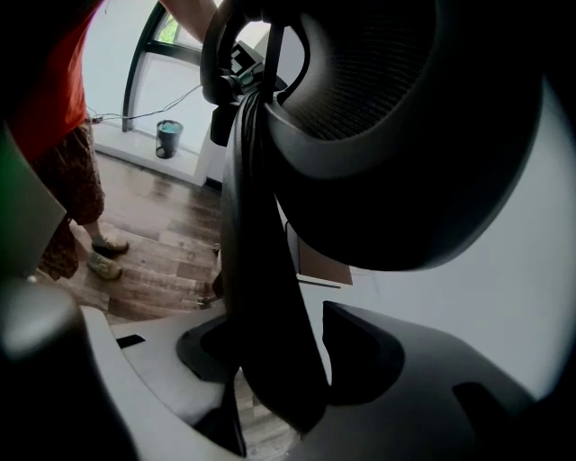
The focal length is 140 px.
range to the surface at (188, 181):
106.4 centimetres
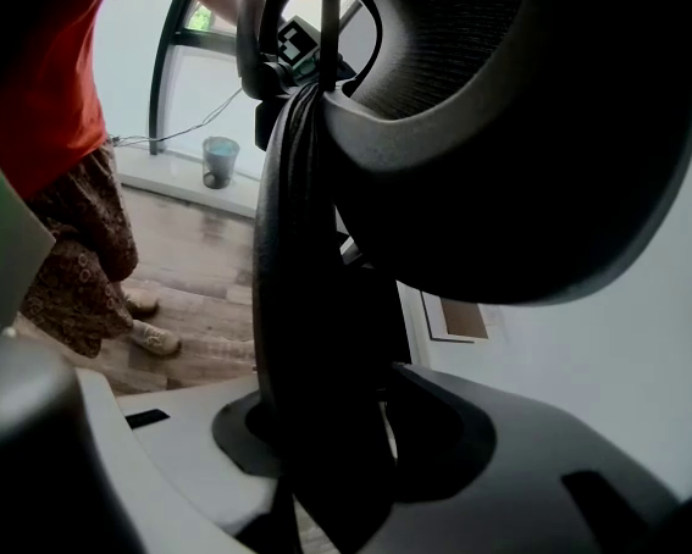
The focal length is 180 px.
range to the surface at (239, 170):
114.2 centimetres
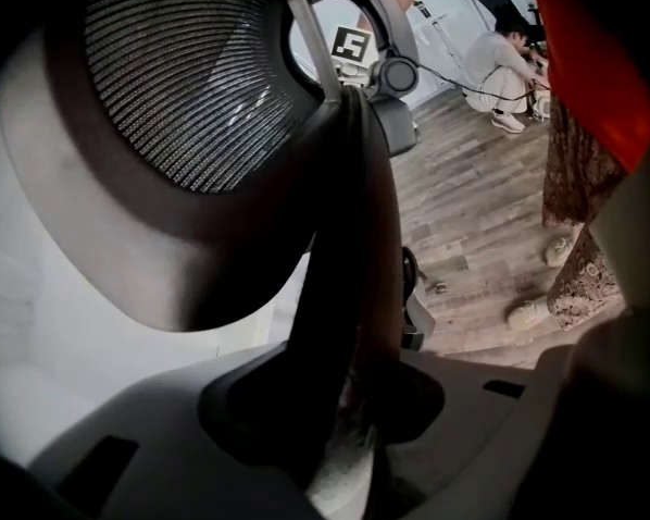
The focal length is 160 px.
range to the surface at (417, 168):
121.6 centimetres
